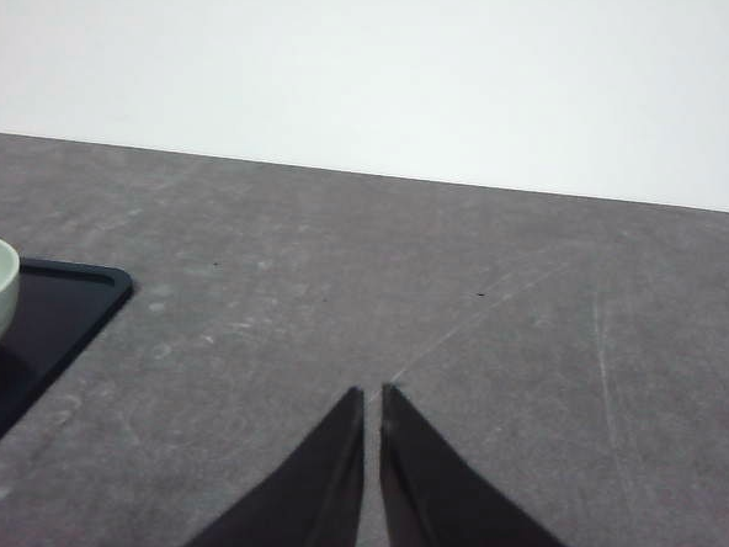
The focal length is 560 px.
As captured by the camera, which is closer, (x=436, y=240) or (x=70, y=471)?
(x=70, y=471)

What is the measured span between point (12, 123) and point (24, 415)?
58.4 centimetres

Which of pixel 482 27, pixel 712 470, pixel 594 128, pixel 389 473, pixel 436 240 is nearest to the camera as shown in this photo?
pixel 389 473

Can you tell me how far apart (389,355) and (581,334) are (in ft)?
0.510

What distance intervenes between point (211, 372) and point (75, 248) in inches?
8.48

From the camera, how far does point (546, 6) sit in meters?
0.624

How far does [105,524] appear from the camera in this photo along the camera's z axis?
253 millimetres

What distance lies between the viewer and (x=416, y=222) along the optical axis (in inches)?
23.56

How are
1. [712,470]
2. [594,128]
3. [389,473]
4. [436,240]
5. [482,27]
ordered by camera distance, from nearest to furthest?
1. [389,473]
2. [712,470]
3. [436,240]
4. [482,27]
5. [594,128]

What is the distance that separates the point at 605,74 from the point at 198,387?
0.579 m

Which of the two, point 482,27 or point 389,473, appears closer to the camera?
point 389,473

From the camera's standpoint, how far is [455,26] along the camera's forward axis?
25.24 inches

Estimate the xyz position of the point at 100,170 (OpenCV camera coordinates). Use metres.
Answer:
(-0.308, -0.120, 0.656)

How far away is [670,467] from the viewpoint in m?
0.312

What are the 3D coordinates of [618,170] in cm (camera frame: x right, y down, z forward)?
(32.1, -13.0, 70.2)

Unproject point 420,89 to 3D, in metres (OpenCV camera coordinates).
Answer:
(0.068, -0.224, 0.677)

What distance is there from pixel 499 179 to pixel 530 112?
8.9 centimetres

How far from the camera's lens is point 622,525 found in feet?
0.902

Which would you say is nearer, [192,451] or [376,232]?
[192,451]

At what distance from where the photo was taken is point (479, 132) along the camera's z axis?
0.694 m

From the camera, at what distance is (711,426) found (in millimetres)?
345

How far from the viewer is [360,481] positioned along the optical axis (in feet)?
0.351

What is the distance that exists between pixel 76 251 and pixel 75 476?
0.255 m
